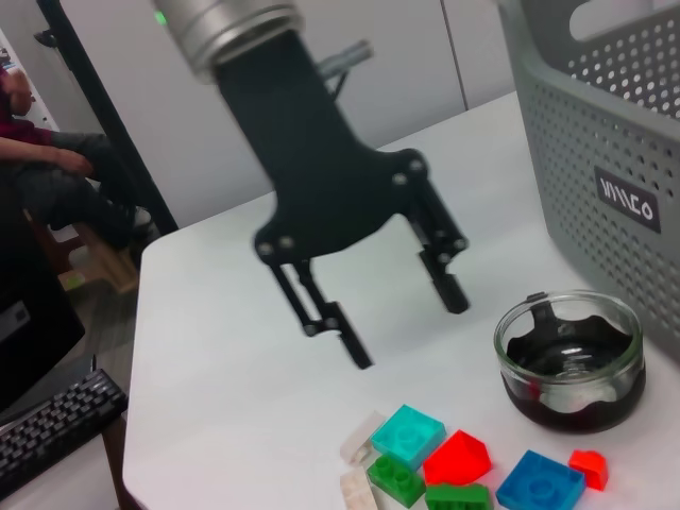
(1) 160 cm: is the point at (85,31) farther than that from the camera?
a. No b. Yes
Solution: a
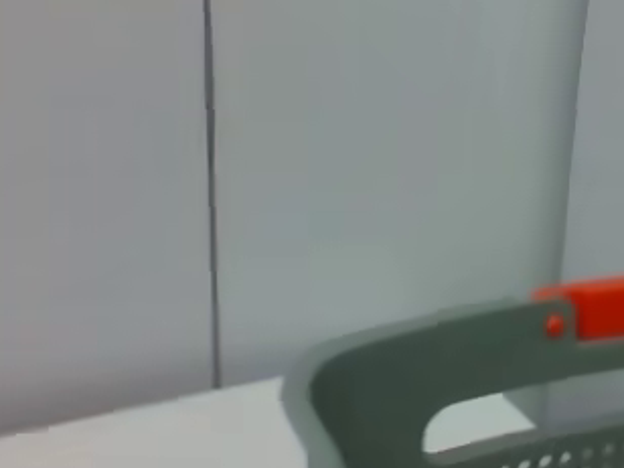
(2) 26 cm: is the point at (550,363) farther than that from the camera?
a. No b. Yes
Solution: b
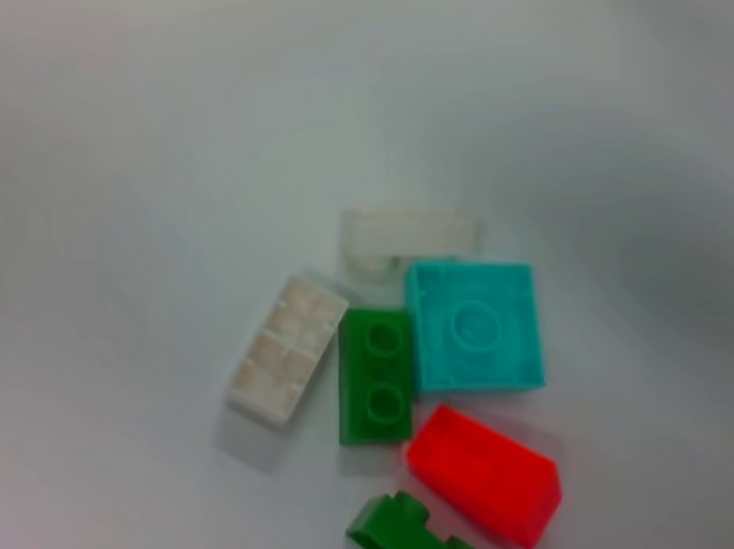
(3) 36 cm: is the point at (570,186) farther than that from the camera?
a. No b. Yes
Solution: a
